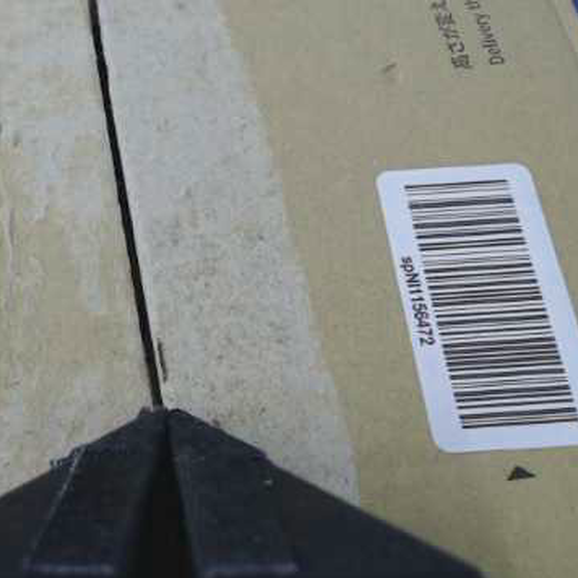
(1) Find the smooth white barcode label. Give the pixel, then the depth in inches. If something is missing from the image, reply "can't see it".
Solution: [492, 302], 7.1in
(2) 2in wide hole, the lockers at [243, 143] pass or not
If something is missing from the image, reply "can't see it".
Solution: can't see it
